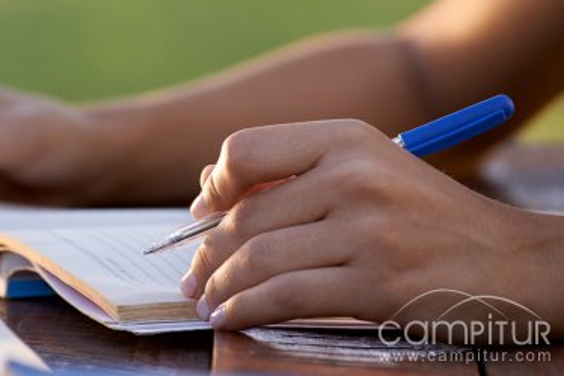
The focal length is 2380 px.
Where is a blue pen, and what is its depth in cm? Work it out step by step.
Location: (406, 141)
Endpoints: (144, 252), (511, 104)
Apparent size = √((511 - 144)² + (252 - 104)²) = 396 px
Physical size ≈ 14.0 cm
Depth = focal length × physical size / apparent size = 2380 × 14.0 / 396 = 84.1 cm
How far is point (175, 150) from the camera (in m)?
1.140
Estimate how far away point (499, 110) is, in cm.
83.6
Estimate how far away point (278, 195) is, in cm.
81.9
